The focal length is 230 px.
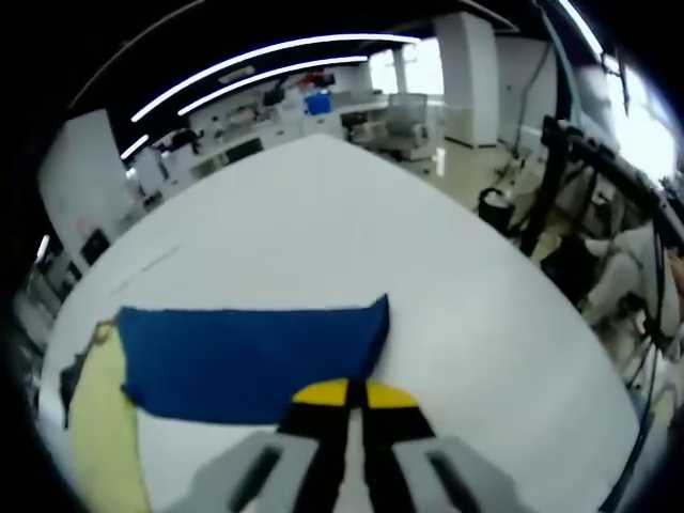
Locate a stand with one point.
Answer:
(546, 190)

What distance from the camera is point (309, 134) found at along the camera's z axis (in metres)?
1.852

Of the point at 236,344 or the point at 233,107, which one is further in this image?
the point at 233,107

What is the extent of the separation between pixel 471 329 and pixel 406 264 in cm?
8.6

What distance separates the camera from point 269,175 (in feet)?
1.595

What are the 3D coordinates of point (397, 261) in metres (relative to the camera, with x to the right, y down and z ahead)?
(0.043, -0.016, 0.211)

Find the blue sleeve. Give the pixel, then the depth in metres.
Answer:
[251,357], 0.162 metres

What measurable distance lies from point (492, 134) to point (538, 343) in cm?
435.8

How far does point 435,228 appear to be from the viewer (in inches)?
9.36

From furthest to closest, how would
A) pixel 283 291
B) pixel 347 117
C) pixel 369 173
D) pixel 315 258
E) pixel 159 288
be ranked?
pixel 347 117 → pixel 369 173 → pixel 159 288 → pixel 315 258 → pixel 283 291

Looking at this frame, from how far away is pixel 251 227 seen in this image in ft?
1.030

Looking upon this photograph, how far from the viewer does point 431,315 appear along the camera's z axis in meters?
0.165

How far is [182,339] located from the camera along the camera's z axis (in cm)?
18.4

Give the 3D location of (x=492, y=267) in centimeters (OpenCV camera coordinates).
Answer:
(13.4, -1.0, 18.6)

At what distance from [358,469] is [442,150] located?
3.726m

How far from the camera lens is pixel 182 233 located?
14.99 inches

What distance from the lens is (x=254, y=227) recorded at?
1.024ft

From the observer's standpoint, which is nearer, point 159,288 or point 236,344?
point 236,344

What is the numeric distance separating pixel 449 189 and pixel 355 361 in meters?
2.217
